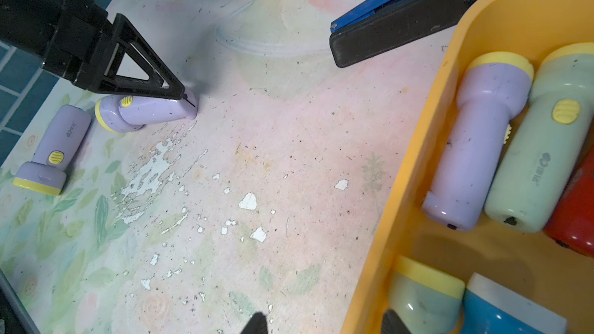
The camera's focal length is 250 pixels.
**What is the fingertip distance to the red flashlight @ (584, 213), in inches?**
From the fingertips, the distance to the red flashlight @ (584, 213) comes to 6.7in.

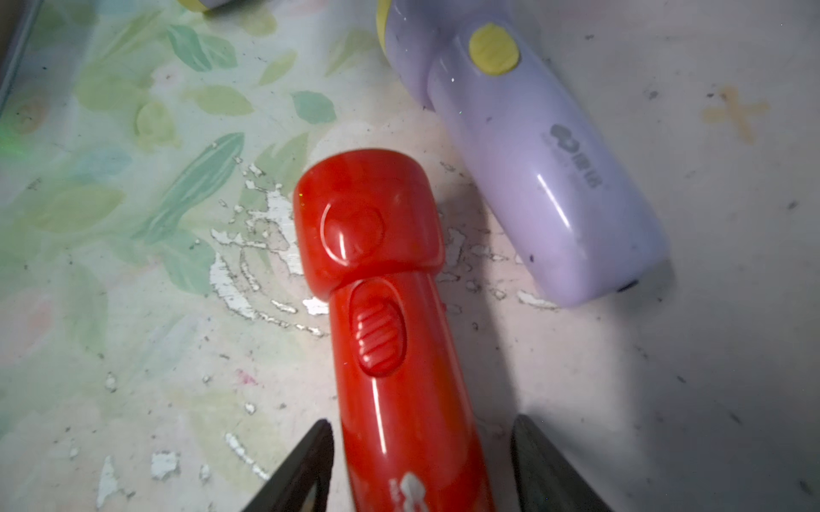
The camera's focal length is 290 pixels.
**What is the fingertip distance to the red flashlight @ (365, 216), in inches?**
From the fingertips, the distance to the red flashlight @ (365, 216) comes to 2.6in.

